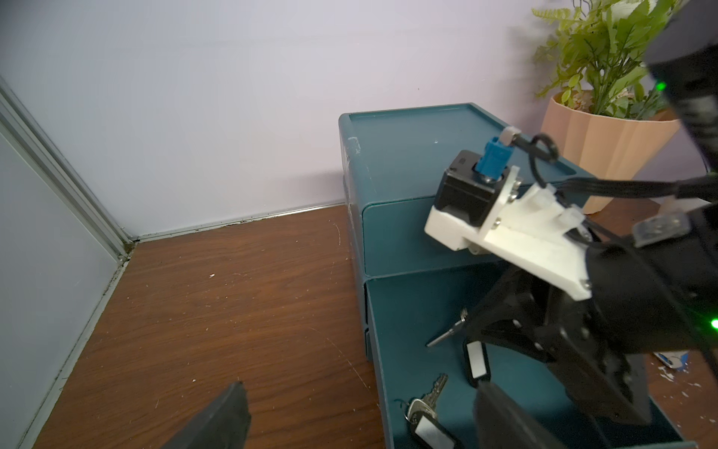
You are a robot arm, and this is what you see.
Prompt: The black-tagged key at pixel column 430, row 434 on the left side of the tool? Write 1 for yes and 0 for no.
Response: 0

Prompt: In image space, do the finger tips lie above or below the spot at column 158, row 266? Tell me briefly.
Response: The finger tips appear below the spot at column 158, row 266 in the image.

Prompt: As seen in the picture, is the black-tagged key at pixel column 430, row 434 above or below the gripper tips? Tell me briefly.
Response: The black-tagged key at pixel column 430, row 434 appears below the gripper tips in the picture.

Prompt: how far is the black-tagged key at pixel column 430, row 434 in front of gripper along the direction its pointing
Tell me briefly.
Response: About 5.8 cm, forward only.

